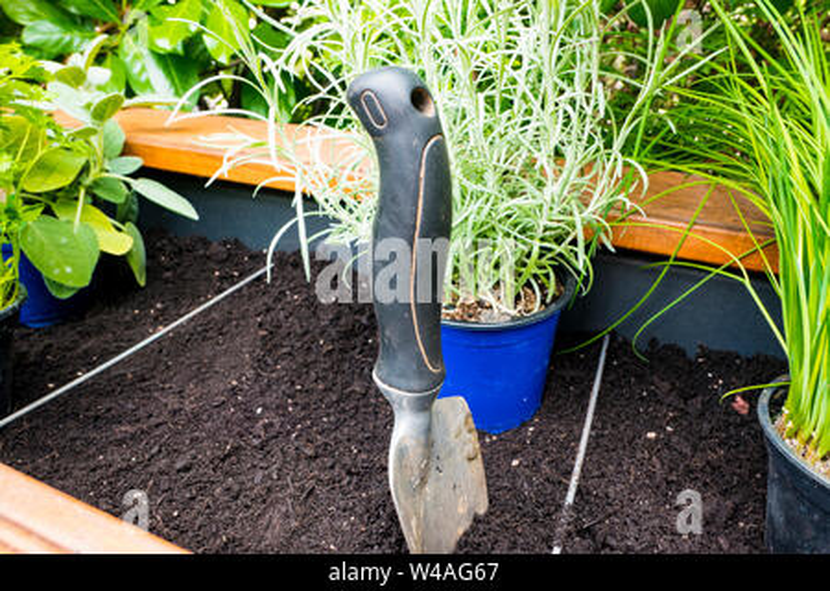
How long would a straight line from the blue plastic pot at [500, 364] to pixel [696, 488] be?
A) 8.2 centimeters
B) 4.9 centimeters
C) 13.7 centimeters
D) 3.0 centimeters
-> C
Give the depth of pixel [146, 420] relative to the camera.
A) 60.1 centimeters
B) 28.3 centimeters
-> A
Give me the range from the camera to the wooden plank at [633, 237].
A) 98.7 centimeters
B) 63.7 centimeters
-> B
